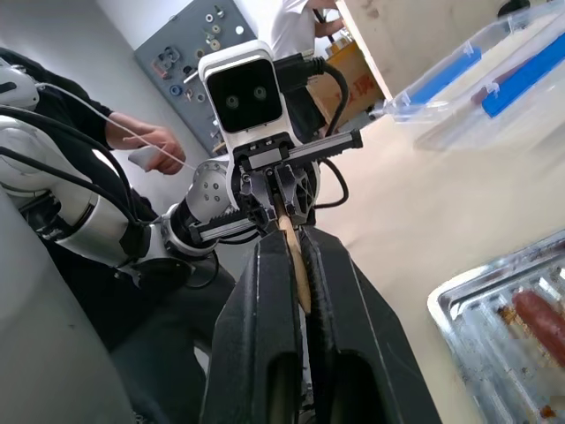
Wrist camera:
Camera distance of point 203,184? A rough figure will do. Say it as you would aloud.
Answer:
Thirteen inches.
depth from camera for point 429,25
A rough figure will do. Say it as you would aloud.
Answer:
Thirty-four inches.
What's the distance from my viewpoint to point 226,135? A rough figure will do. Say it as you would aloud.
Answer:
Nine inches.
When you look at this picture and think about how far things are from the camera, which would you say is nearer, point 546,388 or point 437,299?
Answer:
Point 546,388.
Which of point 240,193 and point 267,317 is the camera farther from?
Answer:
Point 240,193.
